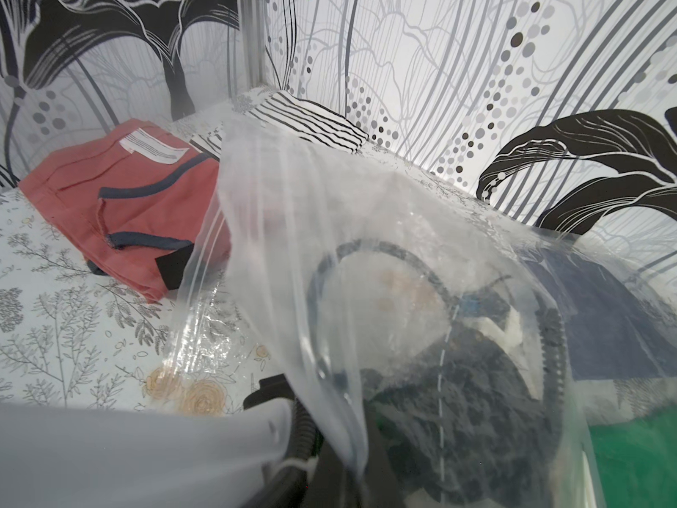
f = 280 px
**please estimate depth for pixel (292, 48)
(Unit: cm) Roughly is fine.**
57 cm

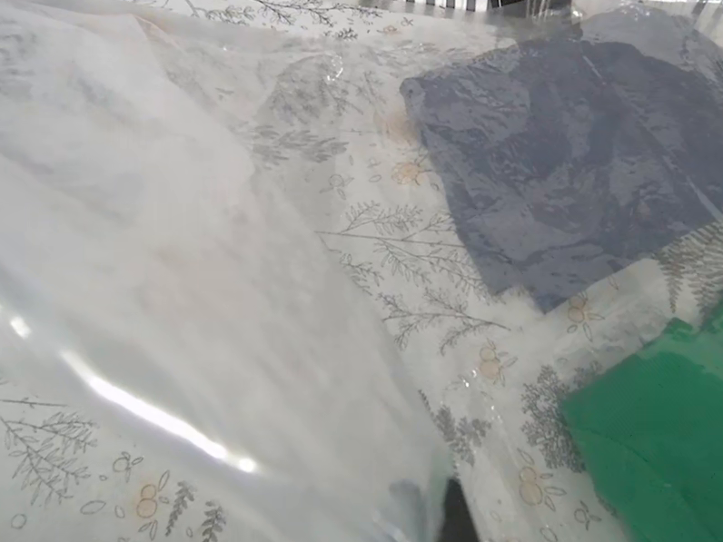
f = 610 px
**please estimate depth for pixel (347, 45)
(Unit: cm) Roughly is fine.**
46 cm

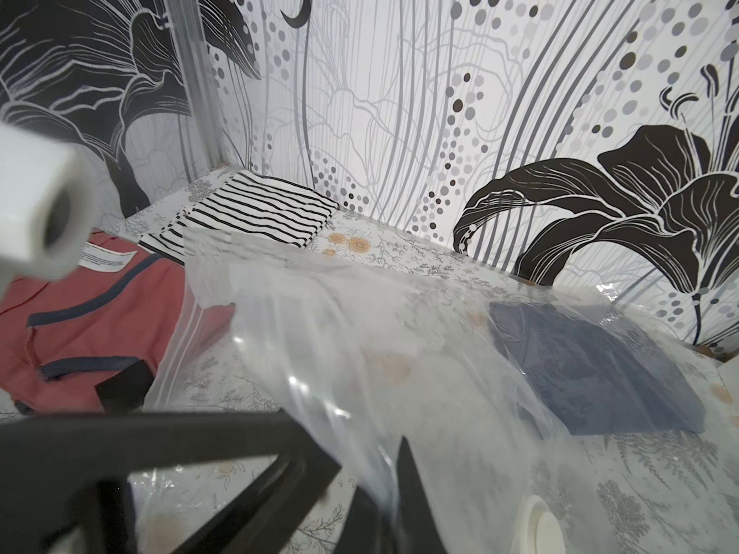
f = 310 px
**please estimate depth for pixel (116, 338)
(Unit: cm) Roughly is fine.**
35 cm

